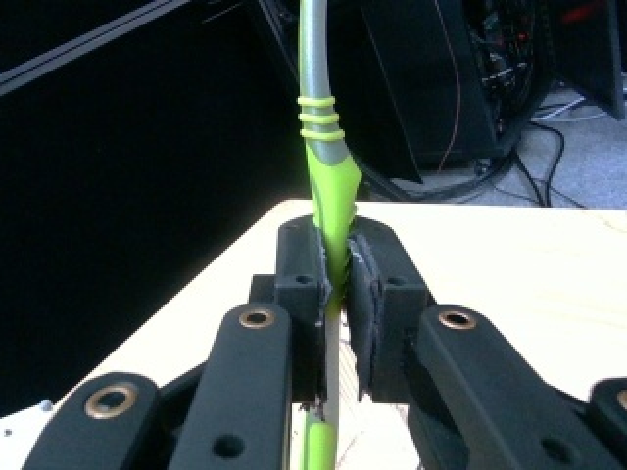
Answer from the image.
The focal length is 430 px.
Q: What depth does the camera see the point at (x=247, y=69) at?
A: 127.2 centimetres
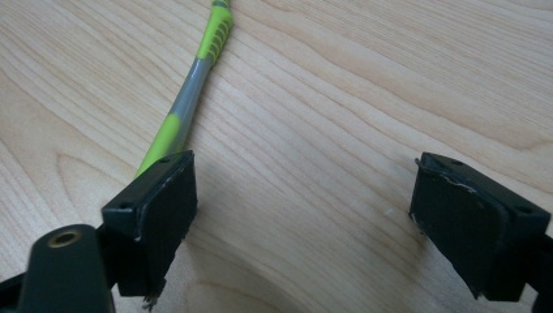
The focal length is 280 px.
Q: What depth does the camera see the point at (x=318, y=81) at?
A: 13.1 centimetres
